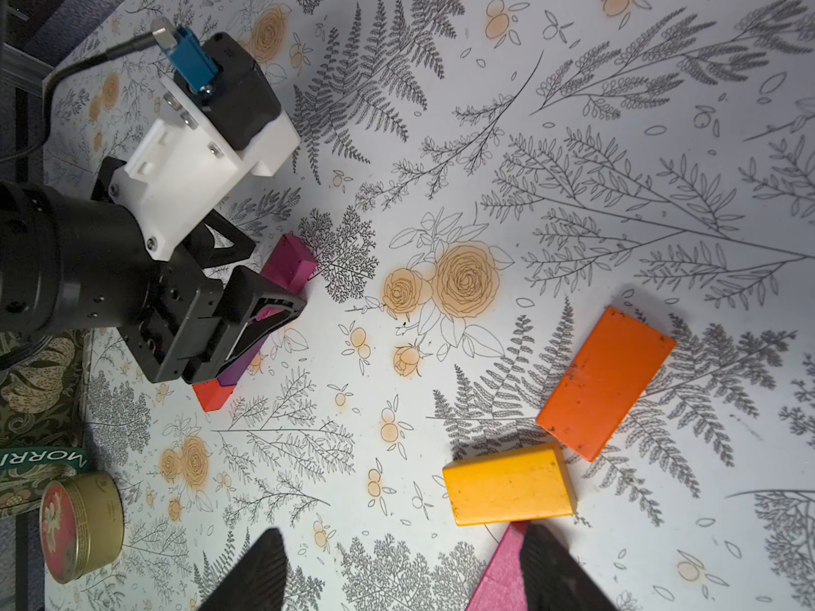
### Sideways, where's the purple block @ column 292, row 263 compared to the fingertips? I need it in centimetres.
7.7 left

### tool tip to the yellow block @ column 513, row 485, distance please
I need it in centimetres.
10.8

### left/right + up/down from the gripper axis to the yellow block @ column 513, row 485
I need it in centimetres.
5.5 right, 5.8 down

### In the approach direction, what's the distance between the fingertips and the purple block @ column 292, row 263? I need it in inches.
7.5

